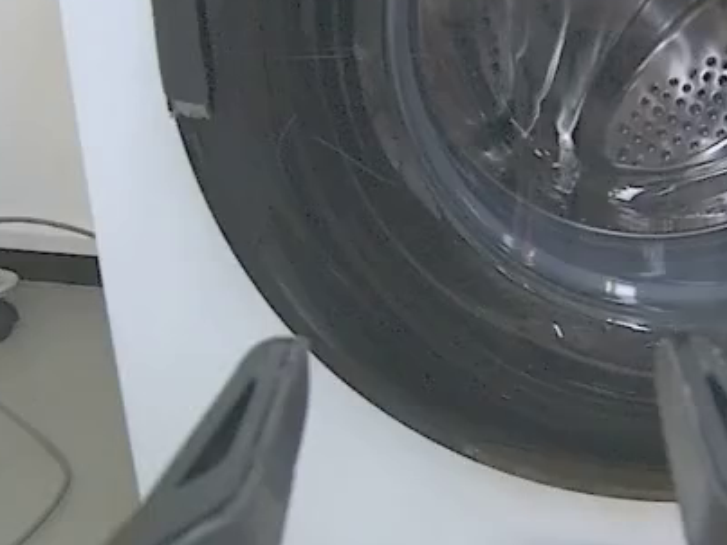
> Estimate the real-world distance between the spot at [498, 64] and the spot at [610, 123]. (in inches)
It comes to 2.8 inches.
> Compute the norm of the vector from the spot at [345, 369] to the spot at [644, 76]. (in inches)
My estimate is 8.8 inches.
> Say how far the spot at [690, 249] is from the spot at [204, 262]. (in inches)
Looks like 10.8 inches.
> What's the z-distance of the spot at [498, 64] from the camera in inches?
It's roughly 18.1 inches from the lens.
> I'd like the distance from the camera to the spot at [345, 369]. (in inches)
It's 18.6 inches away.
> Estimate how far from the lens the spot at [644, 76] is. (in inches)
Close to 18.1 inches.
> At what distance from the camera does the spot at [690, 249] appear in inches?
Approximately 19.4 inches.
